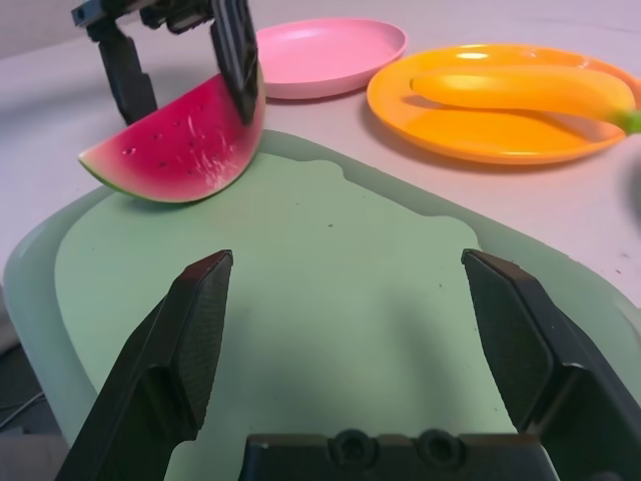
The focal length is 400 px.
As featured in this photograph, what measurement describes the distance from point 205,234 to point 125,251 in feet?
0.147

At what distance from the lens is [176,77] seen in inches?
16.87

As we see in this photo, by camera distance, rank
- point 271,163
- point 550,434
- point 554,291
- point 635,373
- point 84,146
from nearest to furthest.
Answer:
point 550,434 → point 635,373 → point 554,291 → point 271,163 → point 84,146

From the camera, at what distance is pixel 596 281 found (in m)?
0.182

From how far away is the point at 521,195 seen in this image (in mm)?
234

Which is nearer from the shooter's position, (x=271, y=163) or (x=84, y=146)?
(x=271, y=163)

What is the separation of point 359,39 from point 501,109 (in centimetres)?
19.7

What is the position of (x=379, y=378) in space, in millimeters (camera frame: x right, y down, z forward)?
(25, 55, 156)

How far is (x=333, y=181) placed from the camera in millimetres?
257

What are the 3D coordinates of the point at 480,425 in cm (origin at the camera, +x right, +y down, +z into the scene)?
(5.9, 6.6, 13.9)

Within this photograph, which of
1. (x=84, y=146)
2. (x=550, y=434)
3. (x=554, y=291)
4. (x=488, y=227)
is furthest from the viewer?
(x=84, y=146)

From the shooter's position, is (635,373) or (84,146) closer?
(635,373)

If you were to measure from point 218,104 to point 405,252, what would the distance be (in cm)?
14.5

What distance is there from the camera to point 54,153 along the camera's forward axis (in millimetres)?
325

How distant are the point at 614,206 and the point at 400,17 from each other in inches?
16.40

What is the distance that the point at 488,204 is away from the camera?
232 mm

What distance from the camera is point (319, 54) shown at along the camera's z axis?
16.22 inches

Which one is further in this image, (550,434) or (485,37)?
(485,37)

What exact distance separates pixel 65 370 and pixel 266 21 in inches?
21.29

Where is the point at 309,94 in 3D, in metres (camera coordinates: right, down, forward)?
(-0.004, -0.124, 0.336)

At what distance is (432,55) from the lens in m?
0.351

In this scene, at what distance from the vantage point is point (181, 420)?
0.087 m

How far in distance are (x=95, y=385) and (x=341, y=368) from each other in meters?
0.101
